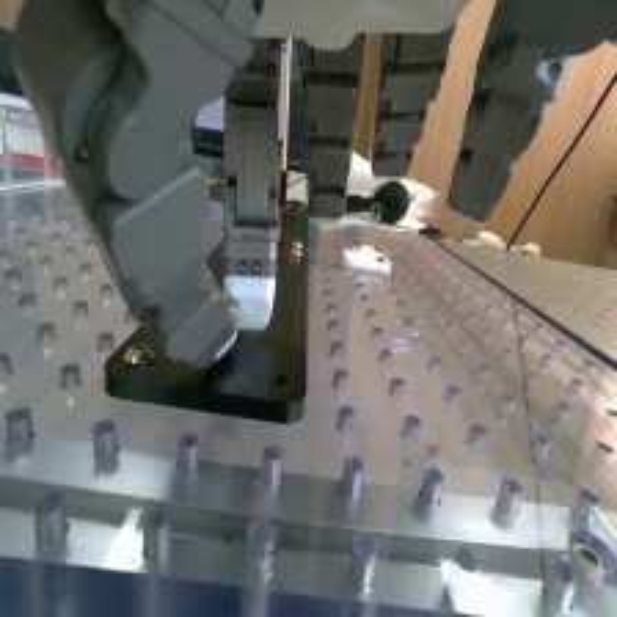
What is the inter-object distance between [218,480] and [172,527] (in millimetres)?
17

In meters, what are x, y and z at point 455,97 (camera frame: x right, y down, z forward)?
(0.968, -1.068, 2.536)

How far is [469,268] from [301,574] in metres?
0.367

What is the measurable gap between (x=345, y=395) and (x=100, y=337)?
0.335 feet

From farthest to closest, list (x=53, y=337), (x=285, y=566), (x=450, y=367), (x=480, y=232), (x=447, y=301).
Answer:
(x=480, y=232), (x=447, y=301), (x=450, y=367), (x=53, y=337), (x=285, y=566)

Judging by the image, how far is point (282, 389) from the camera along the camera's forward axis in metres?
0.131

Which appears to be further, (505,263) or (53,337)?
(505,263)

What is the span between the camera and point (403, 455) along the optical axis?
0.403ft

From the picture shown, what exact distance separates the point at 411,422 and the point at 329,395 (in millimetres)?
32

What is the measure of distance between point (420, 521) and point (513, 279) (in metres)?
0.351

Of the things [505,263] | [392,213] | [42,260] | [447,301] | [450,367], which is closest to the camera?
[450,367]

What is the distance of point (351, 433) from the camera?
0.422 ft

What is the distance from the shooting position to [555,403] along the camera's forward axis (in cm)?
16.8

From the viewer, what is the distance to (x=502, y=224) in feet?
9.164

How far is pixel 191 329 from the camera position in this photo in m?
0.096

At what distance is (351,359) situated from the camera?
177mm

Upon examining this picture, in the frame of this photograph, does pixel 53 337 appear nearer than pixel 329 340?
Yes

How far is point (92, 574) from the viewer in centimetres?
7.8

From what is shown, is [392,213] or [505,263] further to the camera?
[392,213]

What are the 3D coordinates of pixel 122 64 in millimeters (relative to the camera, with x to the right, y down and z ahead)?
(-31, -30, 61)

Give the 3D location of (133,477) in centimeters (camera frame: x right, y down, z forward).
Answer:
(-4.7, 3.4, 9.9)

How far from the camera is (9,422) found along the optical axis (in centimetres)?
10.5

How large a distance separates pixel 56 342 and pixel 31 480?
0.222 ft
